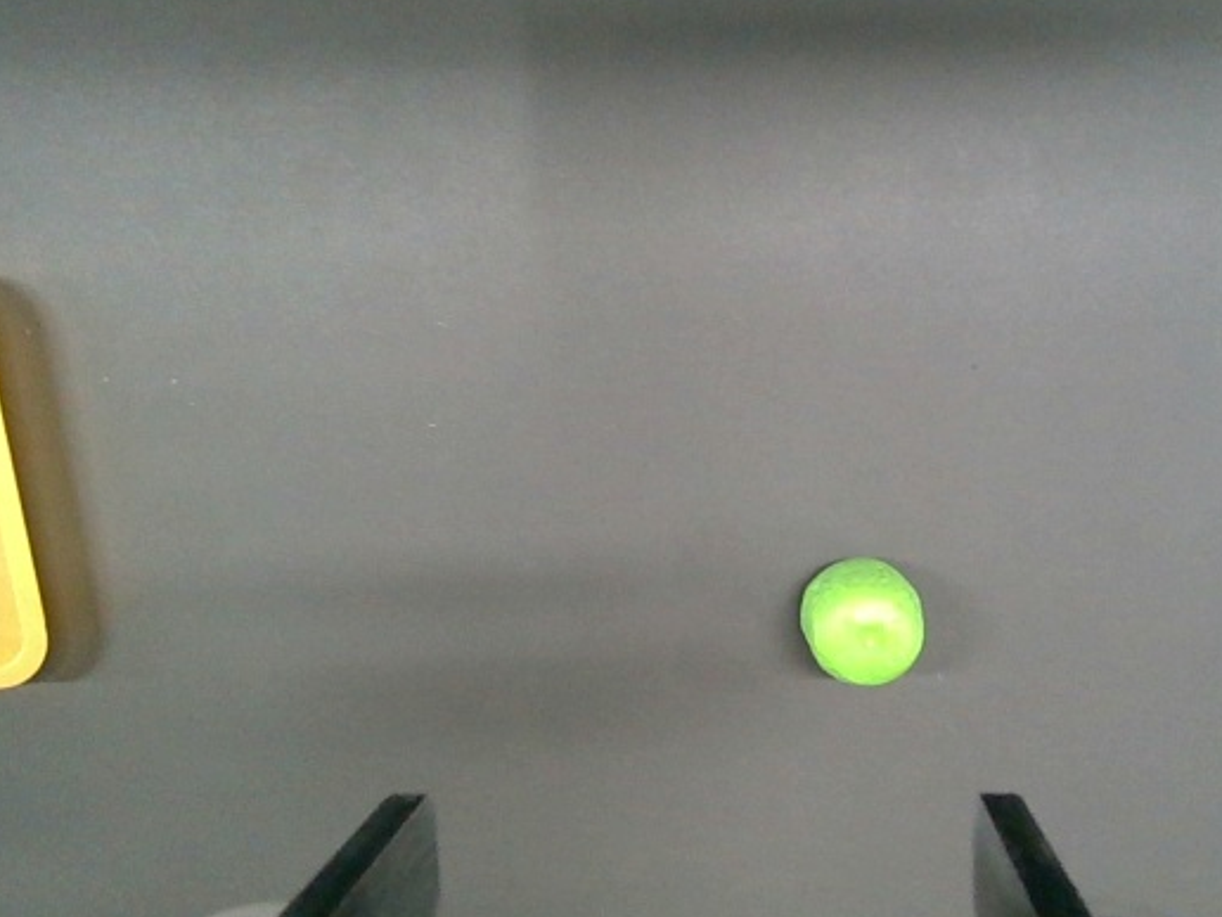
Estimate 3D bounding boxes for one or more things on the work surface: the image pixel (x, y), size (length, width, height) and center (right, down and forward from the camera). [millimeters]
1. green ball: [860, 619], [70, 66, 68], [152, 94, 549] mm

